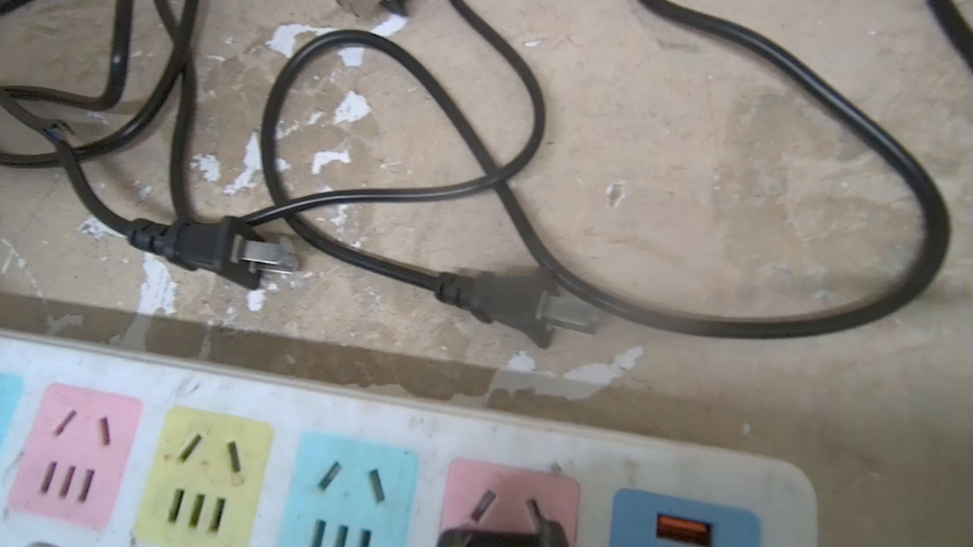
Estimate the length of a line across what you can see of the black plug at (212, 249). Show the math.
Actual size ≈ 1.6 cm
Edges: (206, 270), (223, 219)
Size in pixels = √((223 - 206)² + (270 - 219)²) = 54 px
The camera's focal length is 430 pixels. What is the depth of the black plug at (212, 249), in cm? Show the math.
Depth = focal length × actual size / size in pixels = 430 × 1.6 / 54 = 12.7 cm
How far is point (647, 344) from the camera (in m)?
0.14
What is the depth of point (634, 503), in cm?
10.5
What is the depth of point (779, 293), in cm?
14.4
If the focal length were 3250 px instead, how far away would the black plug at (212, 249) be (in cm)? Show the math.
Depth = focal length × actual size / size in pixels = 3250 × 1.6 / 54 = 96.3 cm
